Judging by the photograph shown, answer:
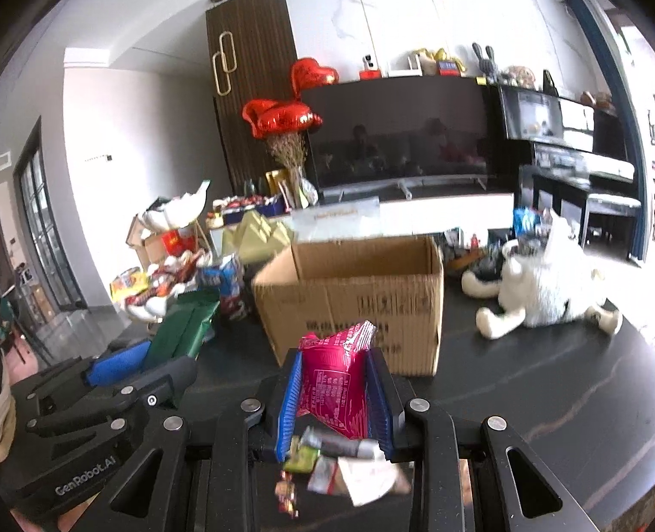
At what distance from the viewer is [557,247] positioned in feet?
1.072

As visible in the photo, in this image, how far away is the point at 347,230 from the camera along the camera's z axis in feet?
1.920

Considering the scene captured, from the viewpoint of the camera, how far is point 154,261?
6.662 ft

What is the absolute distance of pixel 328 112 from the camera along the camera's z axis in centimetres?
147.3

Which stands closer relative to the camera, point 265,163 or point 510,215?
point 510,215

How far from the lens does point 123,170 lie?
183.9cm

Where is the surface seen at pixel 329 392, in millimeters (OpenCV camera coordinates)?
(1, 54, 104)

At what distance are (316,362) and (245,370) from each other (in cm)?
33.9

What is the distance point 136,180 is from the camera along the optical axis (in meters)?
2.006

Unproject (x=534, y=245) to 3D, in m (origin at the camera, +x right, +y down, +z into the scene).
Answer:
(0.443, -0.054, 0.440)

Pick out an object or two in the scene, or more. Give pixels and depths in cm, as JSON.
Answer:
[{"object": "crinkly pink foil pouch", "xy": [337, 383], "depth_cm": 10.4}]

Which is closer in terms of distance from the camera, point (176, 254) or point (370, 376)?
point (370, 376)

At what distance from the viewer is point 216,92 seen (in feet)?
4.909

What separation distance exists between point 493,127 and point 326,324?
1.784 meters

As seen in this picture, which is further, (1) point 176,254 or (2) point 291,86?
(1) point 176,254

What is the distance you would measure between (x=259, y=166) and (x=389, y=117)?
37.76 inches

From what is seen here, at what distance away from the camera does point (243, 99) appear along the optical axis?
156.2 centimetres

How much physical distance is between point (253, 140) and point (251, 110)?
0.251m
